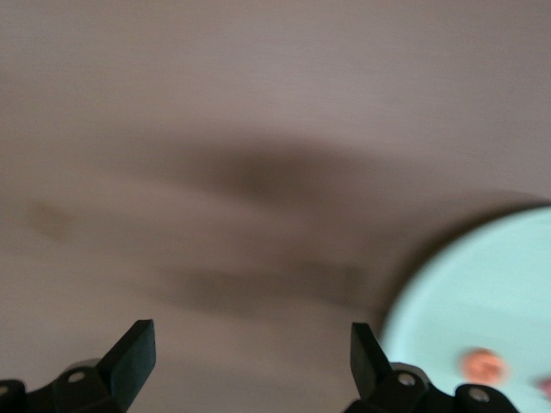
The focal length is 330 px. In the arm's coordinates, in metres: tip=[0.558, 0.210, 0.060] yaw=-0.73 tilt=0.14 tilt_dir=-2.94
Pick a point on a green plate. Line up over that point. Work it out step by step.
Green plate: pixel (482, 284)
Spot straight below the gripper: (268, 274)
Gap right in the image ~ 0.137 m
Gap up in the image ~ -0.002 m
Image right, in the arm's axes = (cos(yaw), sin(yaw)) = (cos(-0.73), sin(-0.73)) = (0.745, -0.667)
Image up, in the arm's axes = (-sin(yaw), cos(yaw)) = (0.667, 0.745)
Move = gap right * image right + gap up * image up = 0.137 * (0.745, -0.667) + (-0.002) * (0.667, 0.745) = (0.101, -0.093) m
Goal = tip + move = (0.558, 0.210) + (0.101, -0.093) = (0.659, 0.117) m
Length of the move = sqrt(0.101**2 + (-0.093)**2) = 0.137 m
Already lined up (within 0.02 m)? 0.137 >= 0.02, so no
